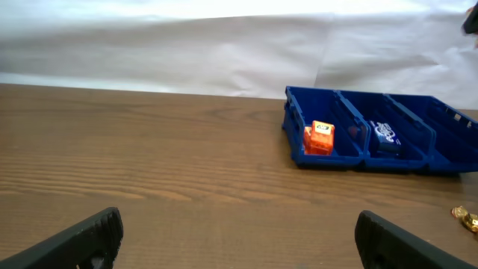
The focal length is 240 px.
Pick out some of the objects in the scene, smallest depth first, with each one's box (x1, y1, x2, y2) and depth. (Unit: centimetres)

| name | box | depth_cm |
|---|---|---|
| blue plastic bin | [339, 90, 435, 170] | 38.3 |
| orange box | [309, 120, 335, 155] | 38.8 |
| dark blue box | [367, 120, 401, 158] | 38.9 |
| blue plastic bin | [390, 94, 478, 173] | 41.0 |
| orange box | [303, 126, 312, 154] | 41.5 |
| blue plastic bin | [282, 87, 369, 167] | 49.3 |

